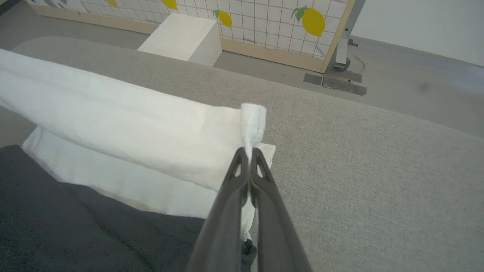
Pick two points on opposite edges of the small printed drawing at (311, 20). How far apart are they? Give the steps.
Real size ≈ 12.3 cm
Edge pixels: (293, 11), (325, 27)
Size in pixels = sqrt((325 - 293)^2 + (27 - 11)^2) = 36 px
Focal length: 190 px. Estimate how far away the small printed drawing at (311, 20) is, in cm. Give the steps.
Depth = focal length * real size / size in pixels = 190 * 12.3 / 36 = 64.9 cm
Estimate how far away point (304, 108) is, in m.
0.276
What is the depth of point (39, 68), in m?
0.160
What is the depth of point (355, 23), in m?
0.747
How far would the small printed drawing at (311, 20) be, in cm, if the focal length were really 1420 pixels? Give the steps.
Depth = focal length * real size / size in pixels = 1420 * 12.3 / 36 = 485.2 cm
